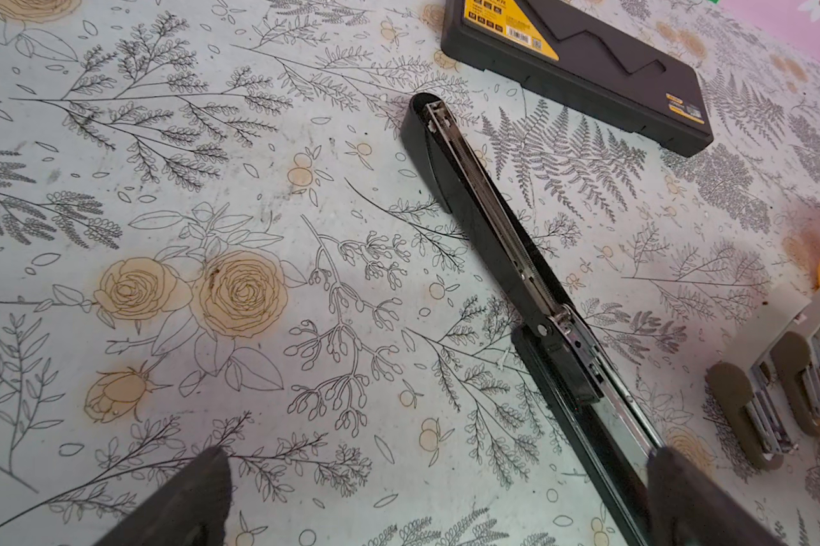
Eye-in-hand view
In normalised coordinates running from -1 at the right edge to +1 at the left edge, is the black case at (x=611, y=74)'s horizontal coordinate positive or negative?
negative

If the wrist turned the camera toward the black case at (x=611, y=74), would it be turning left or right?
right

